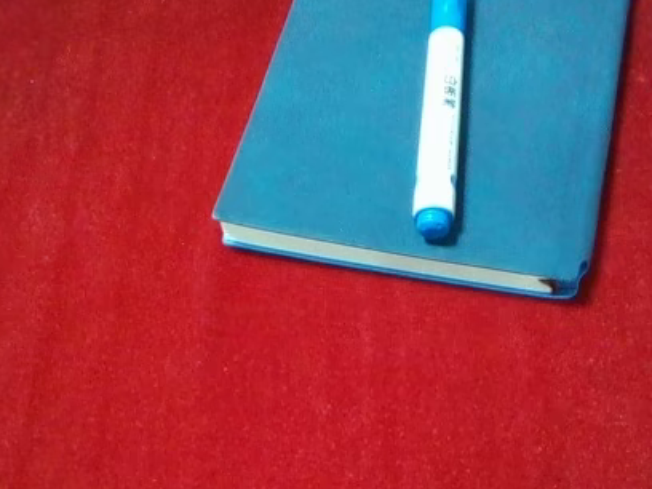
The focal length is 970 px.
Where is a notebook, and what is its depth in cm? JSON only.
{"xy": [322, 178], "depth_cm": 41.5}
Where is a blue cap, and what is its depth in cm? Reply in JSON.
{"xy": [449, 7], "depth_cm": 43.9}
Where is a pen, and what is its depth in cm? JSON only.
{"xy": [445, 47], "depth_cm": 42.9}
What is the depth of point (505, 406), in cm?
37.2
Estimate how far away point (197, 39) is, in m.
0.49
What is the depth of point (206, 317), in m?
0.41
